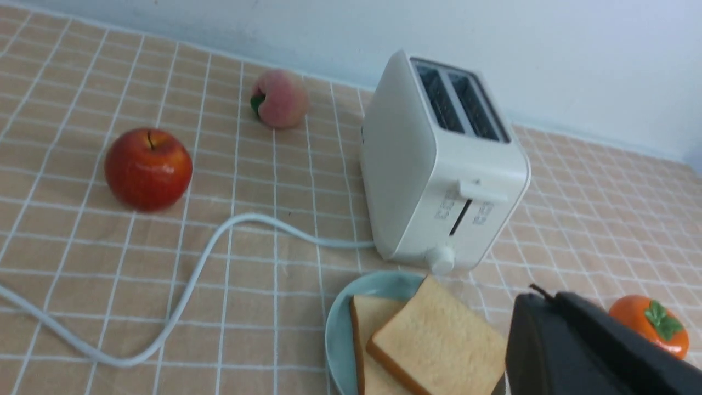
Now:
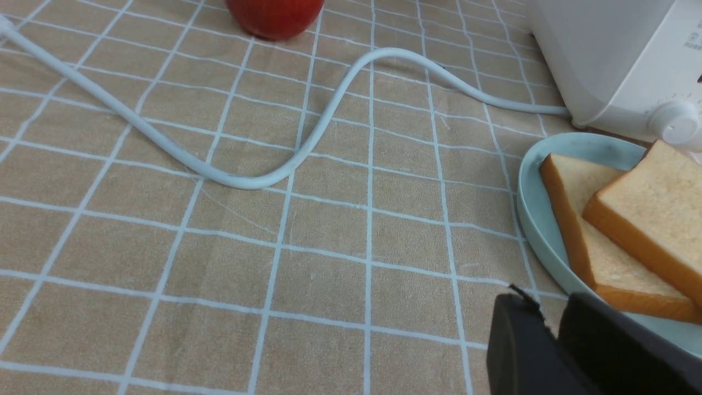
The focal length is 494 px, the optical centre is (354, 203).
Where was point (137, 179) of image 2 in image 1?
[48, 371]
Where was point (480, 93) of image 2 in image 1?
[314, 238]
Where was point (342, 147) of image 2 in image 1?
[202, 310]
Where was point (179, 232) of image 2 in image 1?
out of view
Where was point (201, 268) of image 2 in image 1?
out of view
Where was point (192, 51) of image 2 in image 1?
[85, 236]
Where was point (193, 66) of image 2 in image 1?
[86, 254]
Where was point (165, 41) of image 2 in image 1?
[64, 230]
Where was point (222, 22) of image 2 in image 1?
[109, 198]
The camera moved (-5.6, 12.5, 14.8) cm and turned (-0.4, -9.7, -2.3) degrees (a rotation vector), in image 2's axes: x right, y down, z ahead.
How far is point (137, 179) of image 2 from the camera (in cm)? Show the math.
Match in image 1: (48, 371)
Lens distortion: small
Corrected for the turn = (48, 371) rotated by (0.4, 9.7, 2.3) degrees = (148, 344)
Parallax in y = 344 - 179 = 165 px
Pixels from centre = 344 - 203 = 141 px
Depth = (focal length * move down - pixels from centre * move ahead) / parallax = (494 * 12.5 - 141 * 14.8) / 165 = (6175 - 2086.8) / 165 = 4088.2 / 165 = 24.8 cm
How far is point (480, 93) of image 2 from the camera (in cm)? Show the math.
Match in image 1: (314, 238)
Lens distortion: small
Corrected for the turn = (314, 238) rotated by (0.4, 9.7, 2.3) degrees = (397, 235)
Parallax in y = 235 - 93 = 142 px
Pixels from centre = 235 - 203 = 32 px
Depth = (focal length * move down - pixels from centre * move ahead) / parallax = (494 * 12.5 - 32 * 14.8) / 142 = (6175 - 473.6) / 142 = 5701.4 / 142 = 40.2 cm
